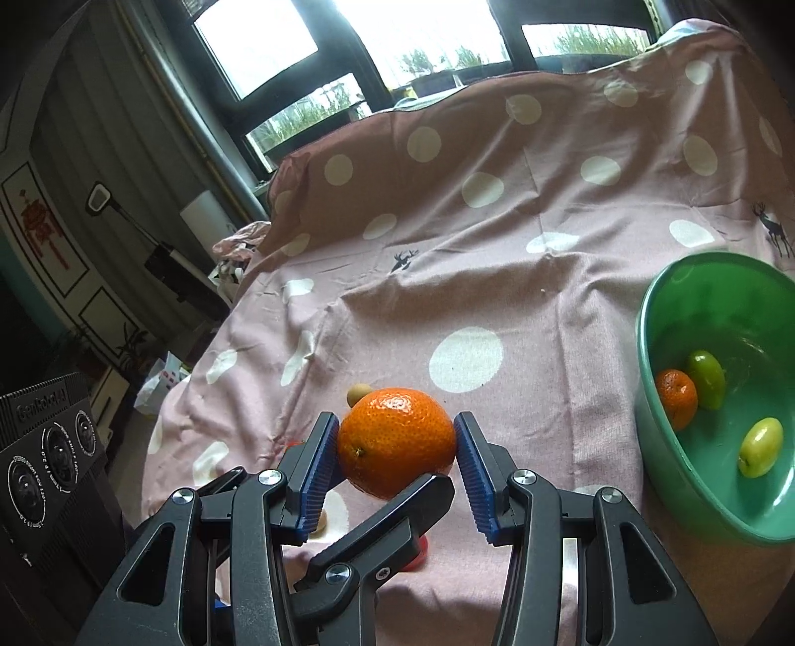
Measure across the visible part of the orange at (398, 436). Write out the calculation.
Actual size ≈ 4.4 cm
Endpoints: (339, 463), (448, 415)
Apparent size = √((448 − 339)² + (463 − 415)²) = 119 px
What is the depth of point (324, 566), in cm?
6.5
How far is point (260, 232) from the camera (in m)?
0.734
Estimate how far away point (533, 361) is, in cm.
23.3
